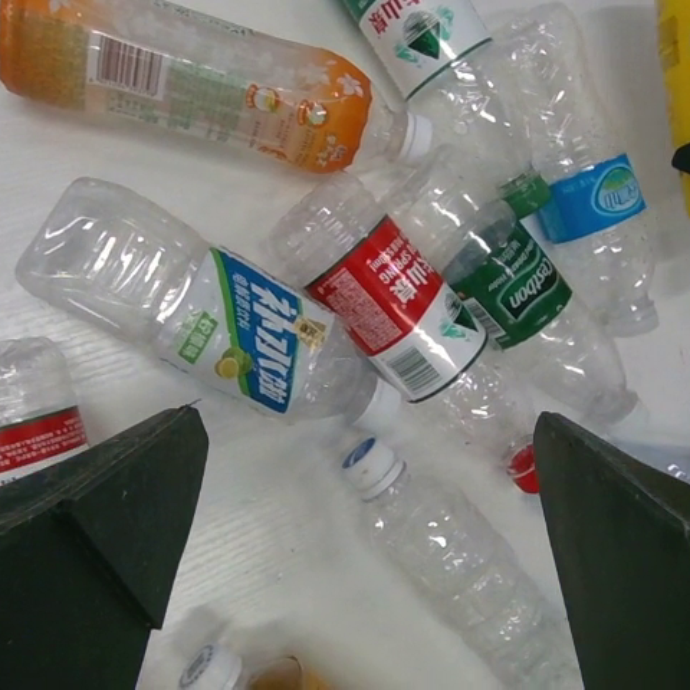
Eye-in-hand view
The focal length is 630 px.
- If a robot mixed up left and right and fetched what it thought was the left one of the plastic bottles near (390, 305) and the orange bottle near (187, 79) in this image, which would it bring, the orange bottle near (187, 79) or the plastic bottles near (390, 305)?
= the plastic bottles
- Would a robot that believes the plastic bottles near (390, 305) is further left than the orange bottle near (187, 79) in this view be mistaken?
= yes
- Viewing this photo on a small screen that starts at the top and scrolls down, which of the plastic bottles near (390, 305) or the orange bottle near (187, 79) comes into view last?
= the plastic bottles
